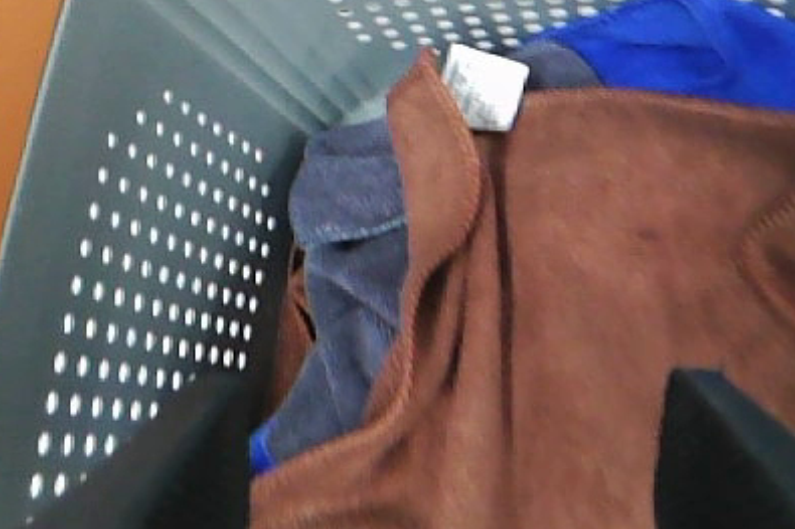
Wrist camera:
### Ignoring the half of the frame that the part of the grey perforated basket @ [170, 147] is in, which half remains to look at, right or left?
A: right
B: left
A

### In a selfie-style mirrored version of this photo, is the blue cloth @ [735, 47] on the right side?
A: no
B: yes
A

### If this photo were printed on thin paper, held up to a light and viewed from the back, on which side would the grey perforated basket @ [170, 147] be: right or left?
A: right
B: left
A

